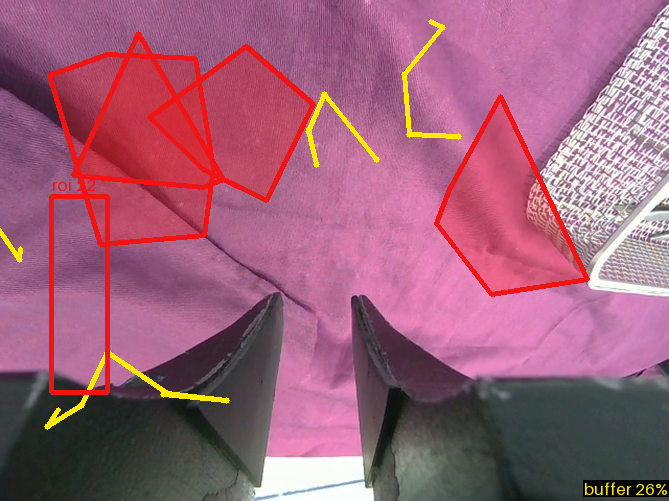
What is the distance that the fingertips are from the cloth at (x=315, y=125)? 74 millimeters
